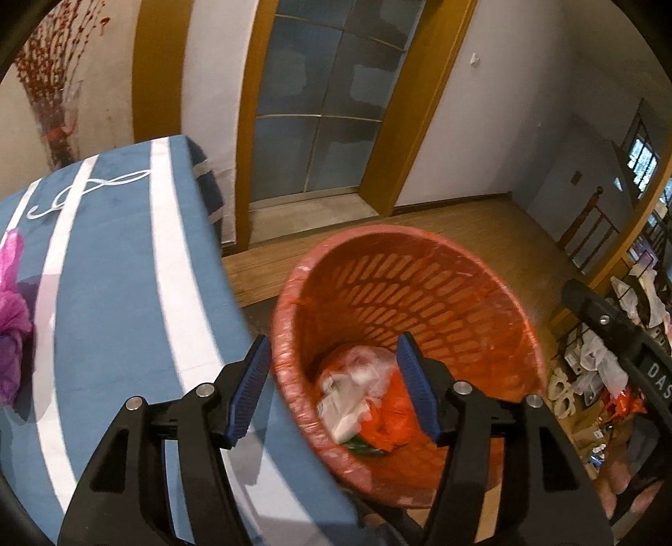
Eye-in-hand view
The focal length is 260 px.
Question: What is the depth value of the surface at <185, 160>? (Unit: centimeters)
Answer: 27.8 centimeters

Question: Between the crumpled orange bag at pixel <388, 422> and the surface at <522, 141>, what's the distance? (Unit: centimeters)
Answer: 318.3 centimeters

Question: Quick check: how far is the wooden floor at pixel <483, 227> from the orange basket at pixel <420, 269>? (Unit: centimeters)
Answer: 222.9 centimeters

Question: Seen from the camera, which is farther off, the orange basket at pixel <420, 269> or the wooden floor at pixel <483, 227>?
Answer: the wooden floor

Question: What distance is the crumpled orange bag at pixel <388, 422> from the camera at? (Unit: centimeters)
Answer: 34.9 centimeters

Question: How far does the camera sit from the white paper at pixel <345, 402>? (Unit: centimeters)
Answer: 30.6 centimeters

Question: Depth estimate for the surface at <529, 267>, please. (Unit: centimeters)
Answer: 191.2 centimeters

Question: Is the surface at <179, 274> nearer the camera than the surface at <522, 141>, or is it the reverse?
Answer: the surface at <179, 274>

